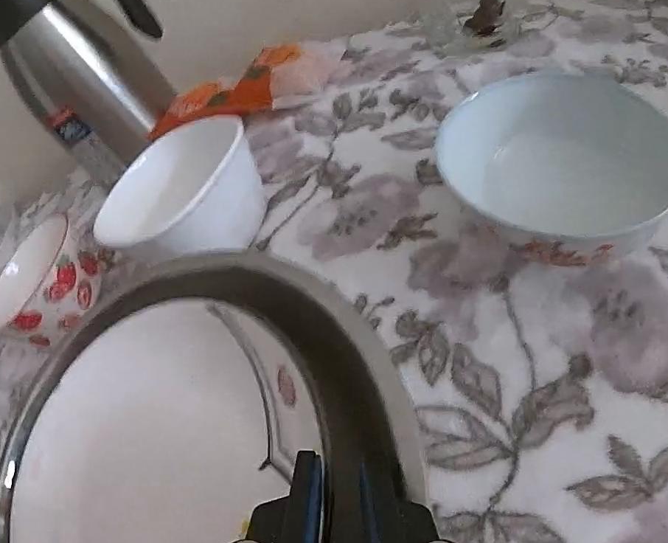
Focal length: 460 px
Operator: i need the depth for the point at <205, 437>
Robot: around 17.0cm
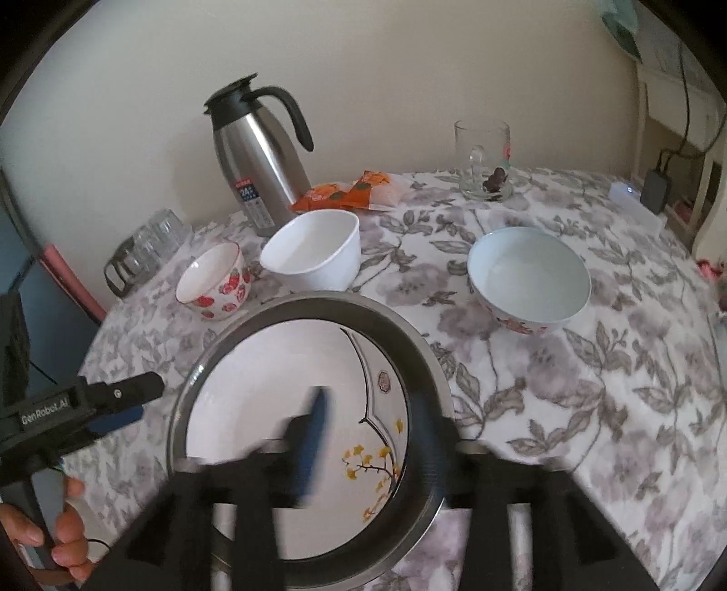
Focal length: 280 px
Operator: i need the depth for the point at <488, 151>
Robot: around 29.8cm
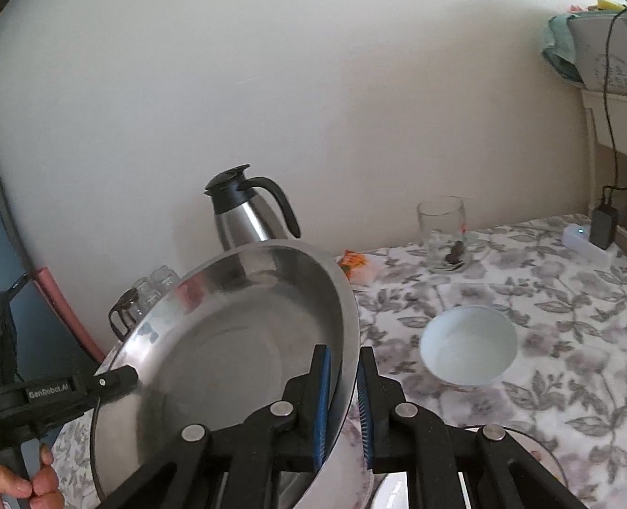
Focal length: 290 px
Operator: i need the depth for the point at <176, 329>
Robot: around 22.6cm
